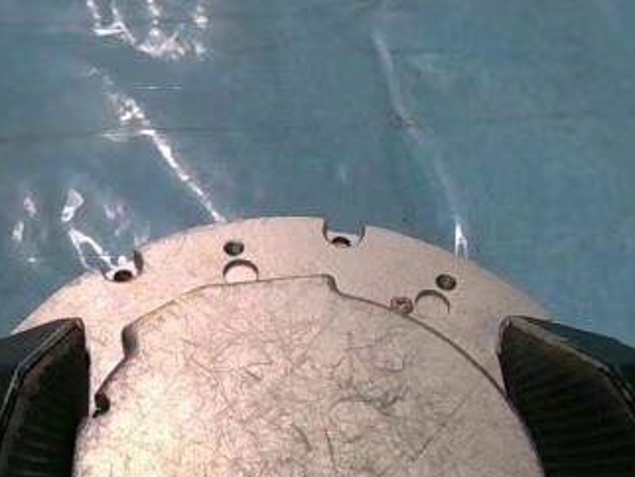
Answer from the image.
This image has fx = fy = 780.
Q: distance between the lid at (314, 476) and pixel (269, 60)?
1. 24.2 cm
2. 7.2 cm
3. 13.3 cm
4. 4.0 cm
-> 3
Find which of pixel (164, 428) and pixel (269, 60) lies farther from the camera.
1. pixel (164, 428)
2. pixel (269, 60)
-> 2
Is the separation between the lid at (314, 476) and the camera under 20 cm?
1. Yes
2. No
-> 1
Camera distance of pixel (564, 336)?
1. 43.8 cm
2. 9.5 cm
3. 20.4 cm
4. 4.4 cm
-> 2
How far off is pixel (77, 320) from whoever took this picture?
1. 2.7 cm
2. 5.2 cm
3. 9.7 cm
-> 3
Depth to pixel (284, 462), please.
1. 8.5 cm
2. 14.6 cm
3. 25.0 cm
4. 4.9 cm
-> 1
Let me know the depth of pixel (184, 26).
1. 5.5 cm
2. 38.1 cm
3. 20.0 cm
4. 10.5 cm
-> 3
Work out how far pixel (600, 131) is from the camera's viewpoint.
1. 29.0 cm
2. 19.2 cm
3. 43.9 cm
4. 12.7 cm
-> 2
